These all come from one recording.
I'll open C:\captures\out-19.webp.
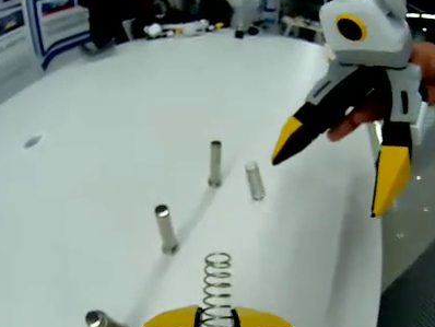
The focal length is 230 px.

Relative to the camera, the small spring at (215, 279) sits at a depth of 19 centimeters.
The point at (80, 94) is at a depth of 52 centimeters.
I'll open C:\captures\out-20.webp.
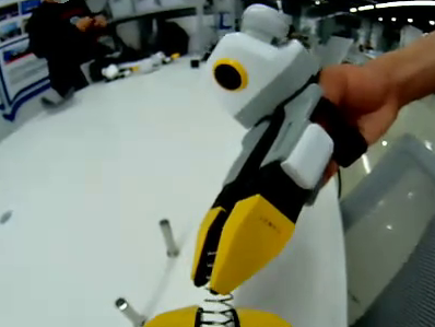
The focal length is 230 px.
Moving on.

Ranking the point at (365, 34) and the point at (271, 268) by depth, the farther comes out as the point at (365, 34).
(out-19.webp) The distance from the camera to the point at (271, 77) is 61 centimeters.
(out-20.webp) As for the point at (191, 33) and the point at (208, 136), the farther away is the point at (191, 33).
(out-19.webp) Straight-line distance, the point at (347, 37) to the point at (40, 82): 103 centimeters.
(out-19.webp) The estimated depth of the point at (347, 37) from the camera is 15 centimeters.
